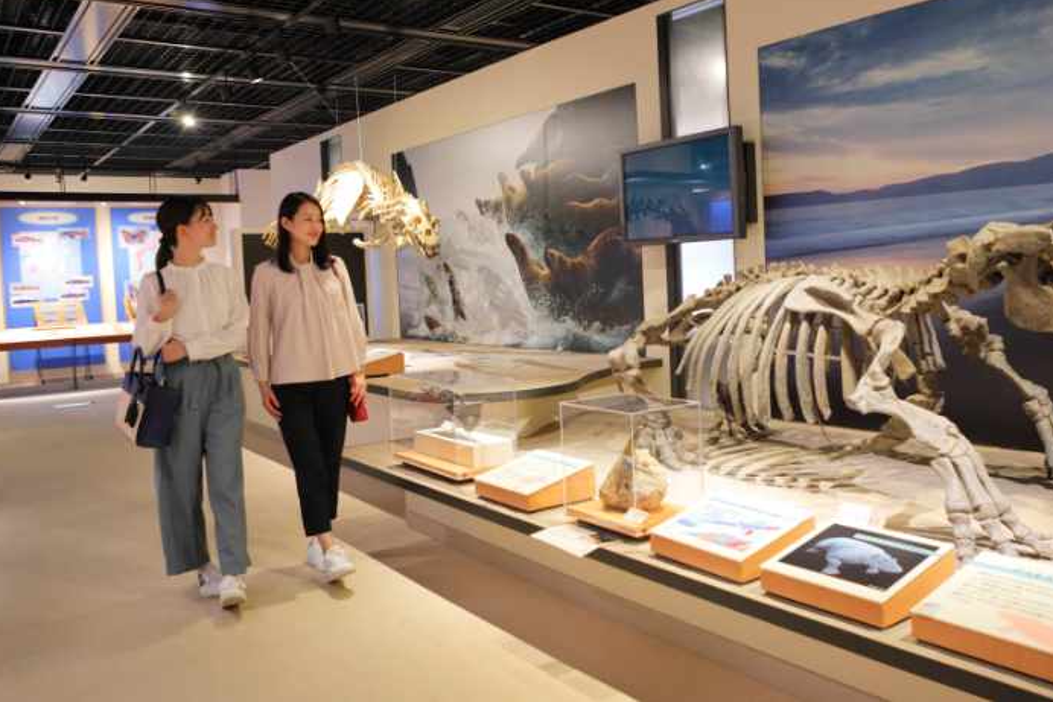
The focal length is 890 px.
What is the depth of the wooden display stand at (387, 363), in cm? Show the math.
Edge pixels: (363, 367), (405, 363)
Actual size ≈ 35.1 cm
Size in the image = √((405 - 363)² + (367 - 363)²) = 42 px
Distance from the camera = focal length · actual size / size in the image = 890 · 35.1 / 42 = 743.8 cm
